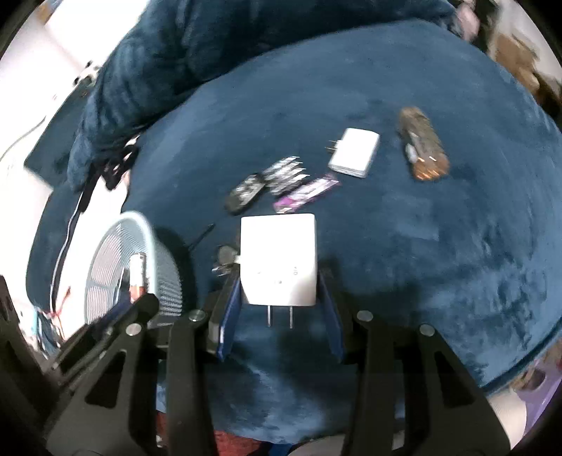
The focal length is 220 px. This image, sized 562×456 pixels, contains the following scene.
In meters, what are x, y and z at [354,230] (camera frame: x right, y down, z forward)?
(0.078, 0.007, 0.212)

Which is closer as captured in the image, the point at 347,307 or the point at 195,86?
the point at 347,307

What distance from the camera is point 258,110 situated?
1.187 feet

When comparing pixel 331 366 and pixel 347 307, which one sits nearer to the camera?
pixel 347 307

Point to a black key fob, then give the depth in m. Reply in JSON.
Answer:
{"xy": [244, 193], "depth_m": 0.276}

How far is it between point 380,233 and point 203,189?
0.26 metres

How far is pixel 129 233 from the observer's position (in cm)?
29.8

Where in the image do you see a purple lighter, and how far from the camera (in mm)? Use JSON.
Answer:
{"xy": [307, 193], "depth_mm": 244}

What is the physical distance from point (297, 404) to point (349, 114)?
14.54 inches

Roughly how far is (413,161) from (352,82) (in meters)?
0.22

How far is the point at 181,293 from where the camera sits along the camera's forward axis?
0.814 ft

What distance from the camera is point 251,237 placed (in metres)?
0.11

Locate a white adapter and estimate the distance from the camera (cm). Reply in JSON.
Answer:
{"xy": [355, 156], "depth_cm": 22.7}

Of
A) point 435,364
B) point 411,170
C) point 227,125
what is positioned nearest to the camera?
point 435,364

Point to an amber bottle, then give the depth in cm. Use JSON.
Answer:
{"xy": [423, 144], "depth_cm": 17.5}

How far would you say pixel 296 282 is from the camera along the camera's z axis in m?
0.10

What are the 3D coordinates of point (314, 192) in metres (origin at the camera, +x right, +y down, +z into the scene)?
(0.042, -0.036, 0.241)

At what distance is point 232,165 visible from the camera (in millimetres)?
323

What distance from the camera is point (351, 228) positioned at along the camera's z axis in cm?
21.4

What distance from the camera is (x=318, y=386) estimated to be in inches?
6.40

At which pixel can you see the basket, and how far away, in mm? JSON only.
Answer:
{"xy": [116, 253], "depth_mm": 311}

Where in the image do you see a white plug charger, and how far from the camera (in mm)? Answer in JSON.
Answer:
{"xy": [278, 258], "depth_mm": 105}

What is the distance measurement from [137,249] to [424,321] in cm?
42.6
